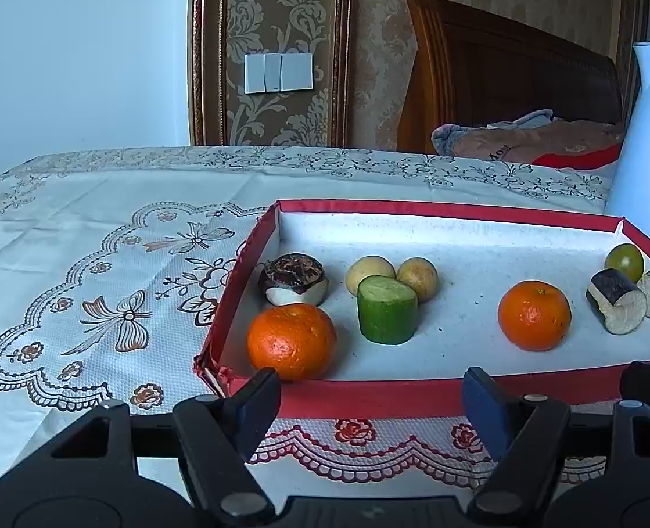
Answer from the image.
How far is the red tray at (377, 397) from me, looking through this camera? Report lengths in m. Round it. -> The camera is 0.18 meters from the red tray at (377, 397).
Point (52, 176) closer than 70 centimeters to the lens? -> Yes
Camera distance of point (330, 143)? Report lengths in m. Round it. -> It's about 1.11 meters away.
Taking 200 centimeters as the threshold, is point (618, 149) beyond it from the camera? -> No
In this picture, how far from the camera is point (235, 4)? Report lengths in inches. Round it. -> Close to 32 inches.
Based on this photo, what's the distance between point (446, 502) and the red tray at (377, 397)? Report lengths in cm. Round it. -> The distance is about 12 centimeters.
